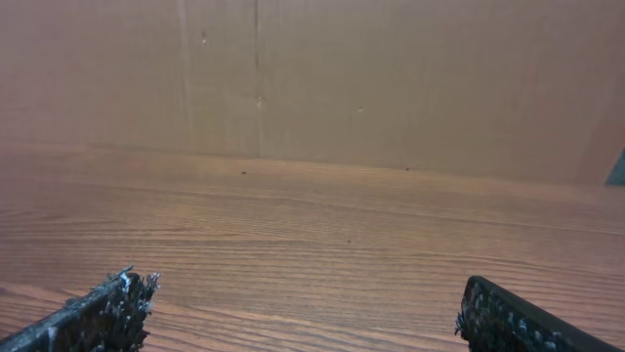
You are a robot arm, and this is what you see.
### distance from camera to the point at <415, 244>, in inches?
roughly 15.9in

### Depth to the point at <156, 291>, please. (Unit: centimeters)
roughly 32.4cm

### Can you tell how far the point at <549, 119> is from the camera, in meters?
roughly 0.550m

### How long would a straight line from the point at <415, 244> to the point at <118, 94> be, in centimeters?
roughly 61.8cm

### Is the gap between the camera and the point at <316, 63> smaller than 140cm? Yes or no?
yes

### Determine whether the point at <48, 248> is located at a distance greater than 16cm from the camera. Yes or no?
yes

